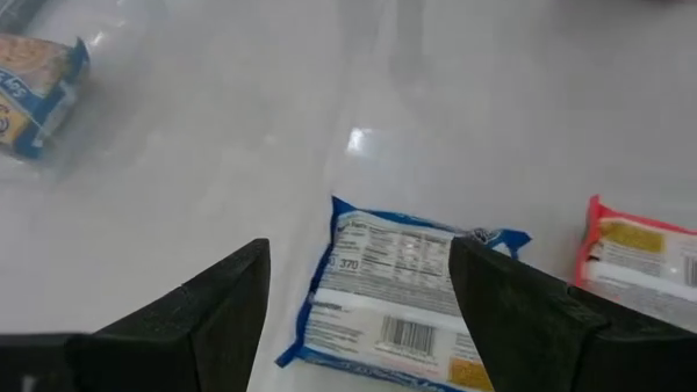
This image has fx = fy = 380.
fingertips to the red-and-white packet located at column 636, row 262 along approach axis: 9.7 centimetres
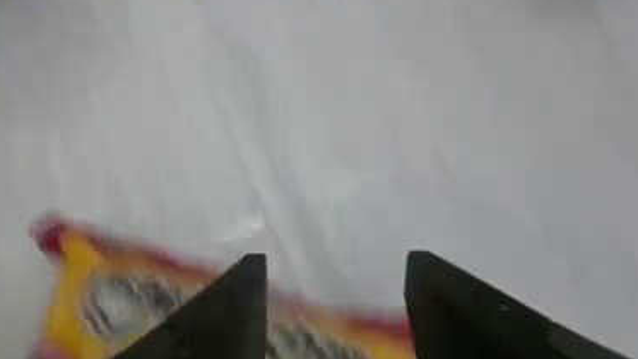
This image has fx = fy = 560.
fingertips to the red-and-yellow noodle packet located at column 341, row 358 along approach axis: 5.1 centimetres
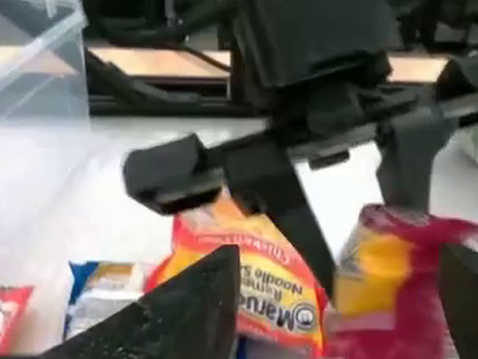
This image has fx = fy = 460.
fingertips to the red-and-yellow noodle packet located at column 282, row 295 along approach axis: 17.3 centimetres
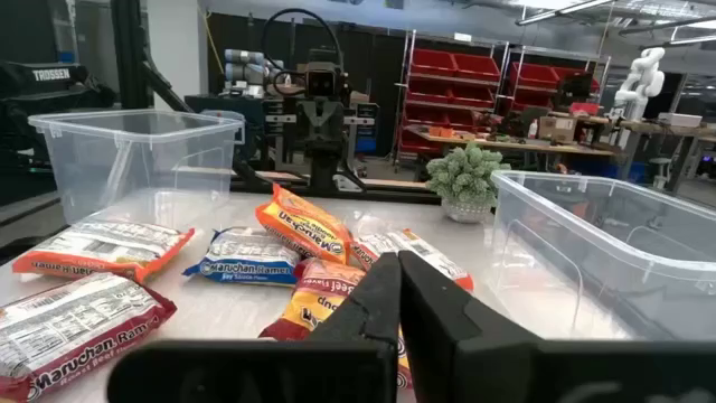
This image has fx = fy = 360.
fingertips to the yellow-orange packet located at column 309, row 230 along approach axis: 32.2 centimetres
